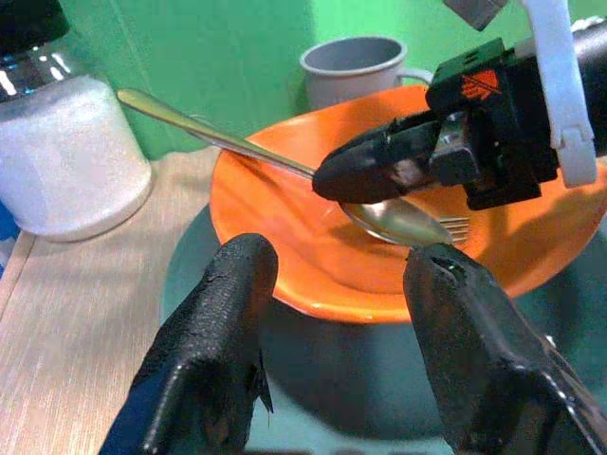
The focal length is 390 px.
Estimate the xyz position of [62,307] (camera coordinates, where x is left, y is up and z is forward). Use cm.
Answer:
(16.6, -5.5, 26.0)

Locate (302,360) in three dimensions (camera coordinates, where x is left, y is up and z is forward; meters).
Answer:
(0.003, -0.065, 0.187)

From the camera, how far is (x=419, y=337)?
9.4 cm

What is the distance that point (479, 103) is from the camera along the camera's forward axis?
128 mm

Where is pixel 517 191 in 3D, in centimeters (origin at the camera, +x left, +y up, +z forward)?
(-7.6, 1.3, 14.2)

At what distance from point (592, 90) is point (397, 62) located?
0.606ft

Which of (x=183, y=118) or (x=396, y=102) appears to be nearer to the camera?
(x=183, y=118)

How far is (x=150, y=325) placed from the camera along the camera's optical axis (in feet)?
0.777

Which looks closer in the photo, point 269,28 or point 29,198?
point 29,198

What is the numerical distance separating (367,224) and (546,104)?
0.097 meters

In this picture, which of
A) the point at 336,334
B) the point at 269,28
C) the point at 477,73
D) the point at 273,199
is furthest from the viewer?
the point at 269,28

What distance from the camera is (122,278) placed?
0.271 metres

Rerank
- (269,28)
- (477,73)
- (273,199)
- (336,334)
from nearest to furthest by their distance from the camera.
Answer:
1. (477,73)
2. (336,334)
3. (273,199)
4. (269,28)

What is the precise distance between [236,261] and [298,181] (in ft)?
0.583

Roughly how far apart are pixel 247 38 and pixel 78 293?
0.817 ft

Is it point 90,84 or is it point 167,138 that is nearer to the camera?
point 90,84

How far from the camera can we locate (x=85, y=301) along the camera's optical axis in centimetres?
26.1

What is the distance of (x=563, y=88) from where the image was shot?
111 millimetres

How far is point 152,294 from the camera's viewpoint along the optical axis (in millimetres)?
256

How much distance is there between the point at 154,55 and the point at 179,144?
85 millimetres

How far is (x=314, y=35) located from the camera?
35.9cm

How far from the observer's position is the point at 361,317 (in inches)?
4.92

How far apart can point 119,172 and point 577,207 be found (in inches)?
11.71
